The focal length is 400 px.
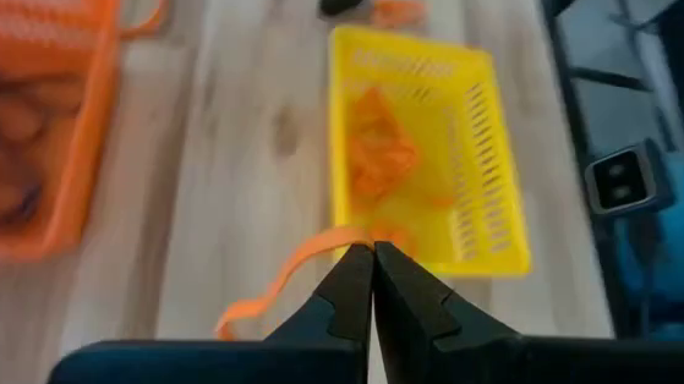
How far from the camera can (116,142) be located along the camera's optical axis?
0.779ft

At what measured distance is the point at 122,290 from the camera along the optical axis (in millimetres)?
212

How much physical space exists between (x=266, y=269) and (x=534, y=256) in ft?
0.65

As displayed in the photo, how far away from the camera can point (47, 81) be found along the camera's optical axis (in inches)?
9.23

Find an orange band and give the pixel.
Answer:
(296, 259)

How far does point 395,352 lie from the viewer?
0.08 meters

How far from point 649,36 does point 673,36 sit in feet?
0.35

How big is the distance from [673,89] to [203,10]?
238.2 cm

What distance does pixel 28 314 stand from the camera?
196 millimetres

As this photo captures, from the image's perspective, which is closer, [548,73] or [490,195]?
[490,195]

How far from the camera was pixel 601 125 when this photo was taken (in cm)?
170.1

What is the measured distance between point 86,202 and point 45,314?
0.197 feet

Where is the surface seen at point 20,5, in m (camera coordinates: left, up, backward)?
(0.178, 0.103, -0.215)

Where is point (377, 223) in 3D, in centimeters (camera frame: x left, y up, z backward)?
(-2.3, -2.1, -26.4)

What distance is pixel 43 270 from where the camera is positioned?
8.03 inches

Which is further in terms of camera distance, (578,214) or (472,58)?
(578,214)

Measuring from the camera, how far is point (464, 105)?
0.28 meters

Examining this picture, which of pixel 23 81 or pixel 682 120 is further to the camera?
pixel 682 120
